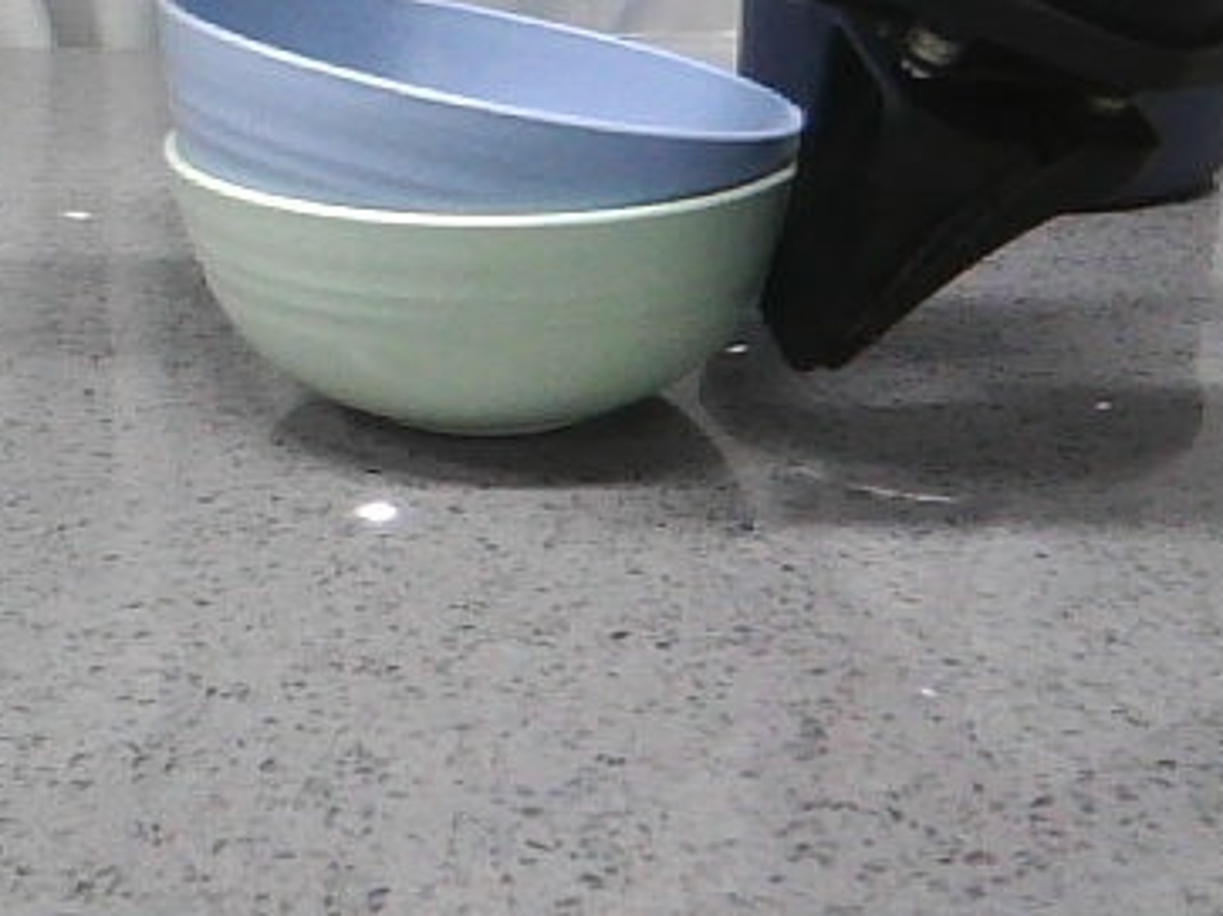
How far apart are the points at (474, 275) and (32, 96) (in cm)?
52.6
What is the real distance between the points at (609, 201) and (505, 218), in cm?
1.9
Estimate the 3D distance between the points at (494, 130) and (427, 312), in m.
0.036
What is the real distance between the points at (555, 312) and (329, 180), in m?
0.047
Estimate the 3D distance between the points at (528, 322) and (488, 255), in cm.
1.6
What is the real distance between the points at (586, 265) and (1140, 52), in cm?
9.6
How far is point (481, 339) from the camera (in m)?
0.303
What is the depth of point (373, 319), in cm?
30.4
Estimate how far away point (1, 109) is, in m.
0.757
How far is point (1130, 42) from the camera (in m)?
0.255
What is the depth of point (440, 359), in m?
0.307
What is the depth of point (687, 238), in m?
0.300
